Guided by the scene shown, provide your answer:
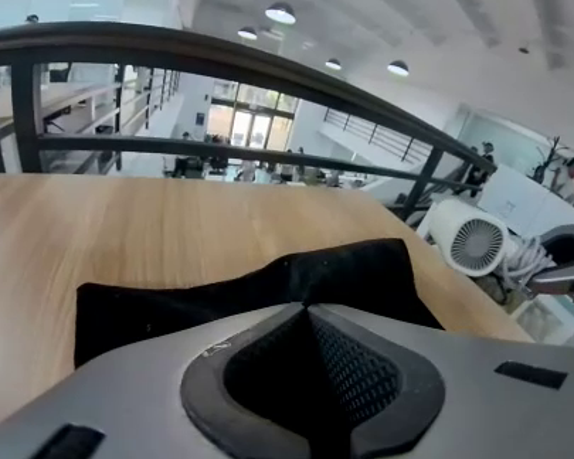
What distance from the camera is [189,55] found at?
0.310 m

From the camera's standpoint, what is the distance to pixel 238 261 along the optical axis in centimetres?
26.3

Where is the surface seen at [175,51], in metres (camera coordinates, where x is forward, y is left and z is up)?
(0.295, 0.215, 0.320)

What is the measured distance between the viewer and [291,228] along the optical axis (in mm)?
347

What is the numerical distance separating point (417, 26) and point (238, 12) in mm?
4455

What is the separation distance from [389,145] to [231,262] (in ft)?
21.616

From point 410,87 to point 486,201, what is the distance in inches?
224.11

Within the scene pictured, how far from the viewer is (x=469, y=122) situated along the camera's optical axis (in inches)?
170.28

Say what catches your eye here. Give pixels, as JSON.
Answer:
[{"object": "black fabric", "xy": [254, 293]}, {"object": "dryer", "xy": [475, 240]}]

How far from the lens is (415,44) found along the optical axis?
12.352 ft

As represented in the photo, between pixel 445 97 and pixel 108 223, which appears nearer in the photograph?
pixel 108 223

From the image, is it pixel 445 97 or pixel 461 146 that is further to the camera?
pixel 445 97

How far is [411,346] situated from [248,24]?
689.9 cm

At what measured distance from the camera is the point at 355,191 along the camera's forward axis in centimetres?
56.7

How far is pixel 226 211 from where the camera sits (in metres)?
0.336

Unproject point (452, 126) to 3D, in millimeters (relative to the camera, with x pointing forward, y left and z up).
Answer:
(4308, -4353, 2597)

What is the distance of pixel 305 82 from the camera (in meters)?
0.427

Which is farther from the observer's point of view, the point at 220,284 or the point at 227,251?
the point at 227,251
